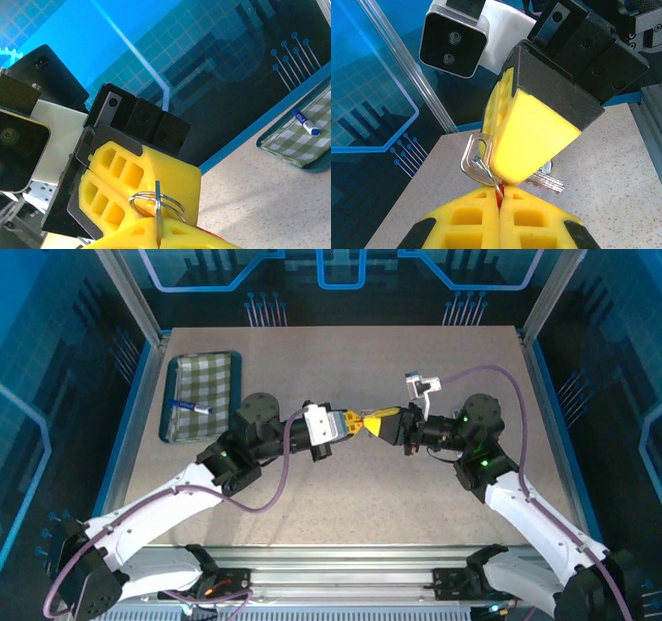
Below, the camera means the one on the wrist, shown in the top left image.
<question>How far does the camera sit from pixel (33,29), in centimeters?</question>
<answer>It's 66 centimeters away.</answer>
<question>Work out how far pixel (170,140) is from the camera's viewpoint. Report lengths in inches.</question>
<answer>Somewhere near 7 inches.</answer>
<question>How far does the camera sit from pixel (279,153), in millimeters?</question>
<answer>Depth: 573 millimeters.</answer>
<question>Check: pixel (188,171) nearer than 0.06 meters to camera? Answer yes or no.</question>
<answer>no</answer>
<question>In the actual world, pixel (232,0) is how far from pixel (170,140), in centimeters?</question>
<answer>My estimate is 66 centimeters.</answer>
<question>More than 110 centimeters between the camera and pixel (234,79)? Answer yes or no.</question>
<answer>no</answer>
